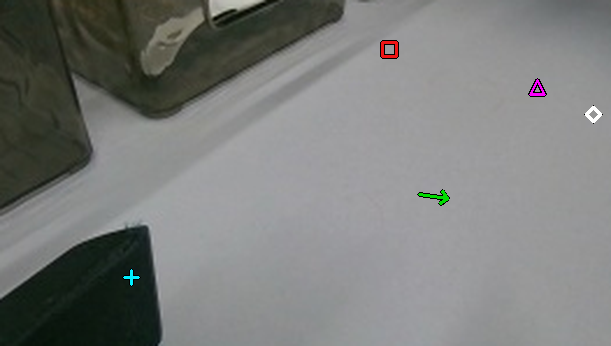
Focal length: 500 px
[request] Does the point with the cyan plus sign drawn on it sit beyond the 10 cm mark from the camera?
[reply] nope
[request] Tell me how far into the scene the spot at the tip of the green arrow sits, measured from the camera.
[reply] 20.3 cm
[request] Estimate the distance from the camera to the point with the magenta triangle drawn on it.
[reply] 27.2 cm
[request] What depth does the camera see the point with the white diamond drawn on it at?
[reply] 25.5 cm
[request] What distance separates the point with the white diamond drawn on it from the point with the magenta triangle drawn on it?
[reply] 3.4 cm
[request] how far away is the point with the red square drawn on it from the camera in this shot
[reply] 29.4 cm
